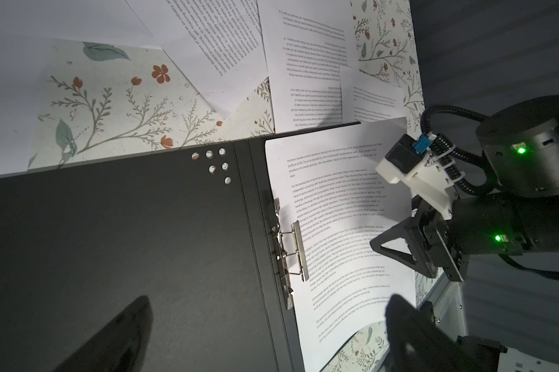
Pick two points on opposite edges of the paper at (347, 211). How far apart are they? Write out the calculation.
Physical size ≈ 31.1 cm
Edge pixels: (333, 128), (368, 324)
Size in pixels = √((368 - 333)² + (324 - 128)²) = 199 px
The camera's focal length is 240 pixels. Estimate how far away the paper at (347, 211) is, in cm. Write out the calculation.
Depth = focal length · physical size / size in pixels = 240 · 31.1 / 199 = 37.5 cm
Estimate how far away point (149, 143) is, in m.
0.214
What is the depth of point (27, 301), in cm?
16.3
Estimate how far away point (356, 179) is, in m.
0.398
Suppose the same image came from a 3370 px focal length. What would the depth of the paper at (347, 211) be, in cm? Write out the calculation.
Depth = focal length · physical size / size in pixels = 3370 · 31.1 / 199 = 526.7 cm
